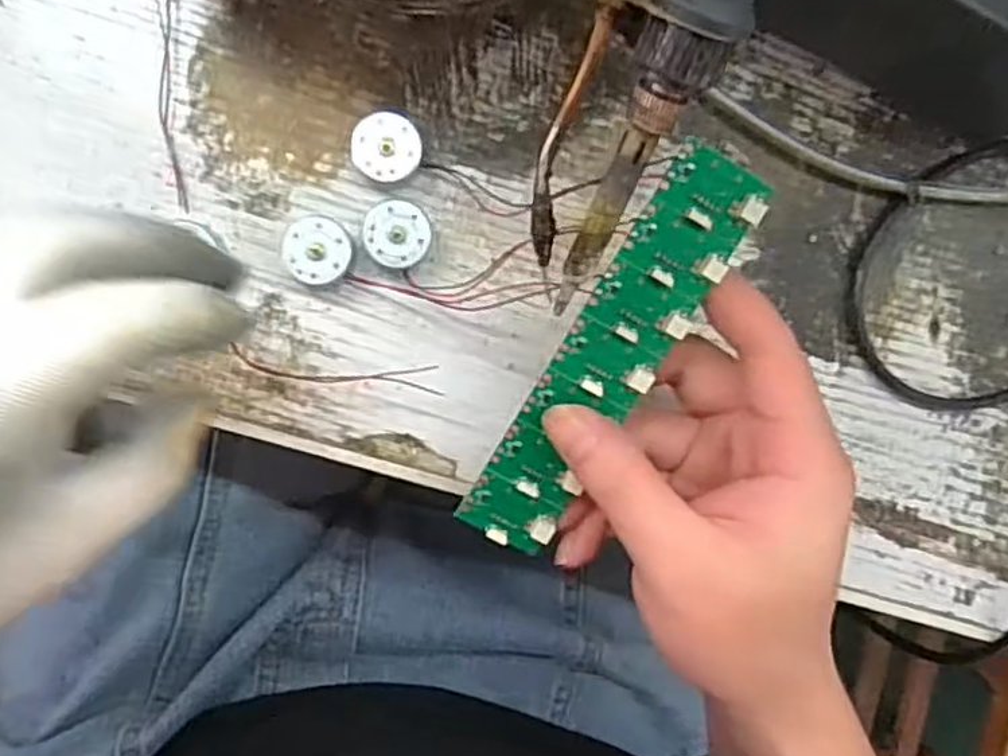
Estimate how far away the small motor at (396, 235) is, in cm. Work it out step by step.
Opposite edges: (360, 235), (433, 235)
Real size: about 2.5 cm
Size in the image = 433 - 360 = 73 px
Focal length: about 820 px
Distance from the camera = focal length * real size / size in the image = 820 * 2.5 / 73 = 28.1 cm
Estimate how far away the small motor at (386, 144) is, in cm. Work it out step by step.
Opposite edges: (386, 111), (386, 185)
Real size: about 2.6 cm
Size in the image = 185 - 111 = 74 px
Distance from the camera = focal length * real size / size in the image = 820 * 2.6 / 74 = 28.8 cm
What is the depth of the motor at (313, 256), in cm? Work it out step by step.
Opposite edges: (317, 215), (317, 288)
Real size: about 2.5 cm
Size in the image = 288 - 215 = 73 px
Distance from the camera = focal length * real size / size in the image = 820 * 2.5 / 73 = 28.1 cm
